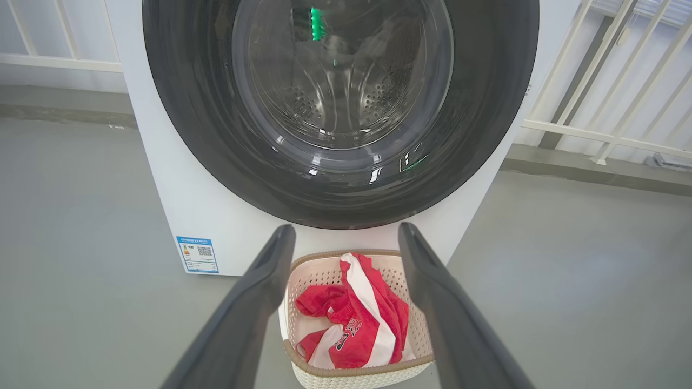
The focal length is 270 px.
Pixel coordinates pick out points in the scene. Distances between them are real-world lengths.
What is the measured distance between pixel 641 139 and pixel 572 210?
788 millimetres

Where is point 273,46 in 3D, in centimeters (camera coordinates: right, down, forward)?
(-11.2, -24.2, 38.2)

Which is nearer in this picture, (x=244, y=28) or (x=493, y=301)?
(x=244, y=28)

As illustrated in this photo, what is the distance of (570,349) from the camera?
23.93 inches

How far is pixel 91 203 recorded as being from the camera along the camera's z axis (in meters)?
0.766

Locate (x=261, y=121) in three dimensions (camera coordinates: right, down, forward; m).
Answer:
(-0.143, -0.143, 0.424)

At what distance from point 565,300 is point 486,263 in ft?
0.733

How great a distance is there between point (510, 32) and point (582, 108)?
4.980 feet

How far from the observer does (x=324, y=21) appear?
359 mm

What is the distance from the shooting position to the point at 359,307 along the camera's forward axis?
1.490ft

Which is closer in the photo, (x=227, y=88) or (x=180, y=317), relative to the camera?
(x=227, y=88)

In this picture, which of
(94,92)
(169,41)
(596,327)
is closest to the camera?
(169,41)

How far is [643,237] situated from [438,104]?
1.306 metres

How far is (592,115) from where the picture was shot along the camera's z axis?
1366 millimetres

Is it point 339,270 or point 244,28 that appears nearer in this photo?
point 244,28

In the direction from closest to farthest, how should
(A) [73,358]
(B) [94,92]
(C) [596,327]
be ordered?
(A) [73,358], (C) [596,327], (B) [94,92]

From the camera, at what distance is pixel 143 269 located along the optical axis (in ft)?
2.025

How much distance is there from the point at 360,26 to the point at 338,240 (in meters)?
0.379

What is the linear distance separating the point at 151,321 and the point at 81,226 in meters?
0.419

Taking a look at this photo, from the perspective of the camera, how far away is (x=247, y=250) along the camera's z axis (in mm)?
561

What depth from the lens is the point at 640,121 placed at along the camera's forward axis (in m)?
1.340

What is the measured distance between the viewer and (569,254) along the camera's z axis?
2.962 feet

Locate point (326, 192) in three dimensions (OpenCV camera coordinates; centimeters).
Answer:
(-3.7, -2.7, 44.2)
